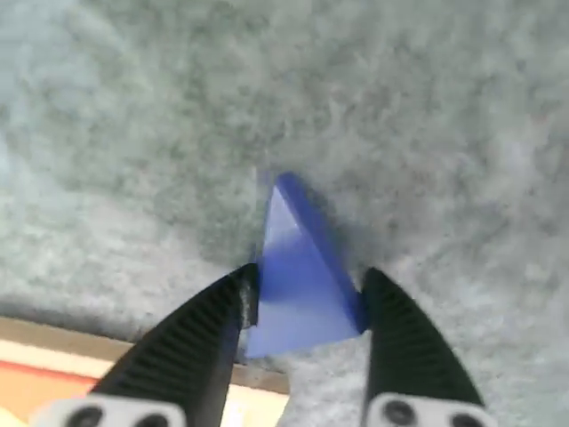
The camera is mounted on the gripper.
What distance is the blue triangle located at (298,268) from the camera at? In mm, please.
109

How far does the camera sit from pixel (18,385)? In mm, please.
138

Less than 46 mm from the camera: is that where pixel (364,193) is?
no

In this picture, how far from the camera is pixel (483,58)? In mm, please.
91

what is distance of pixel (524,60) to the camera
In mm, please.
91

